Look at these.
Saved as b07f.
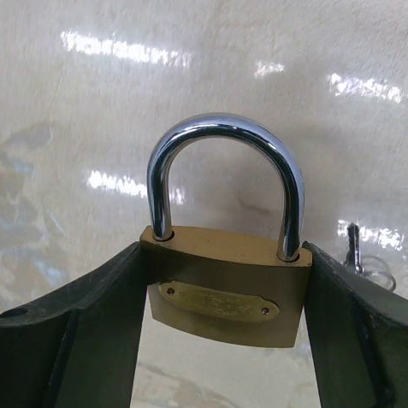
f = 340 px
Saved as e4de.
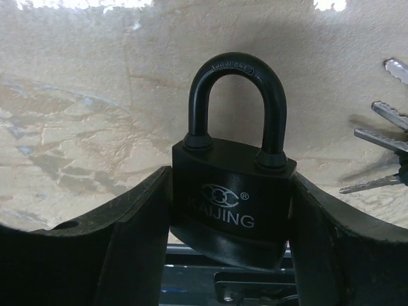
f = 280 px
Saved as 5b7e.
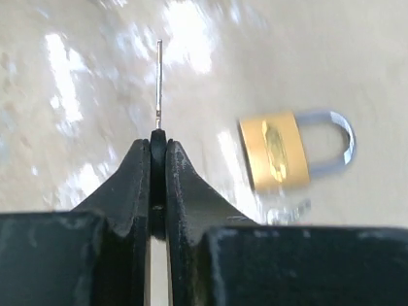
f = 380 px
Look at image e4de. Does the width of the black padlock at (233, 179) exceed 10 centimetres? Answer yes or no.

No.

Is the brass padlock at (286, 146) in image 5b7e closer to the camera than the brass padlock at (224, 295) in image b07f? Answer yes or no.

No.

